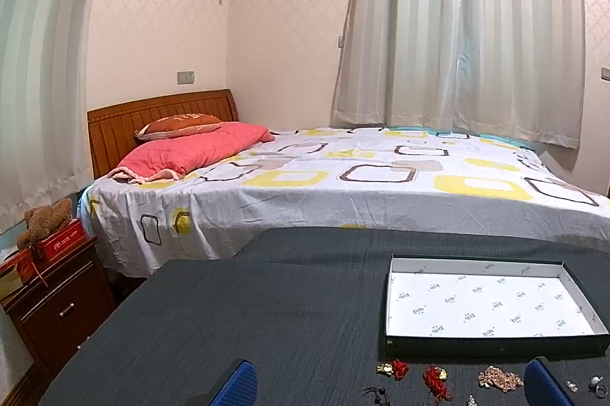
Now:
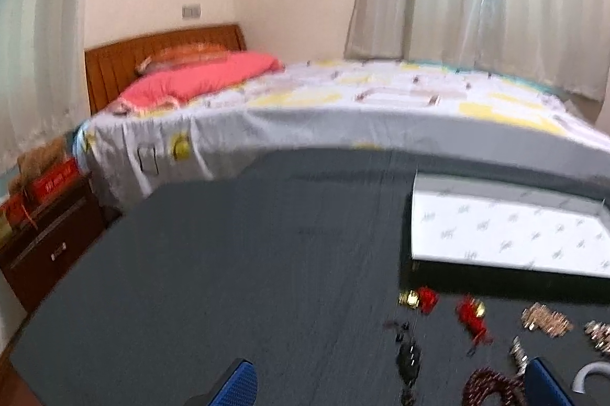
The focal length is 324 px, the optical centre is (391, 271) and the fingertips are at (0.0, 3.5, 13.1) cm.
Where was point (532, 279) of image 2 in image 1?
[490, 345]
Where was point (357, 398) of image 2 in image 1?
out of view
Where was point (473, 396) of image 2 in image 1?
out of view
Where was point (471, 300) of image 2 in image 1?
[435, 367]
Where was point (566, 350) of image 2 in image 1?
[516, 402]
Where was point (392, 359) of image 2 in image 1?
out of view
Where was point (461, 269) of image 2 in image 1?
[428, 342]
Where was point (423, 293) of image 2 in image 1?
[396, 364]
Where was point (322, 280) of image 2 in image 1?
[315, 355]
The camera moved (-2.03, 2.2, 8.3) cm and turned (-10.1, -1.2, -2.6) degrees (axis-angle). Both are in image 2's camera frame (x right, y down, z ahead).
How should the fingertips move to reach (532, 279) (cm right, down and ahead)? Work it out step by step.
Match in image 1: (490, 345)
Lens distortion: too large to triangulate
Depth by eye ≈ 31.1 cm
Right of the camera ≈ 14.6 cm
Down from the camera ≈ 0.8 cm
From the fingertips = (right, down, depth) − fingertips = (14.6, 0.8, 31.1) − (0.0, 3.5, 13.1) = (14.6, -2.7, 18.0) cm
Is that point where the fingertips would close? no
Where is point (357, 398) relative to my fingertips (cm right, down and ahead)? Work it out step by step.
Match in image 1: out of view, so can't triangulate
Depth by eye ≈ 23.2 cm
Right of the camera ≈ -2.6 cm
Down from the camera ≈ 9.7 cm
From the fingertips = (right, down, depth) − fingertips = (-2.6, 9.7, 23.2) − (0.0, 3.5, 13.1) = (-2.6, 6.2, 10.1) cm
Is that point where the fingertips would close? no
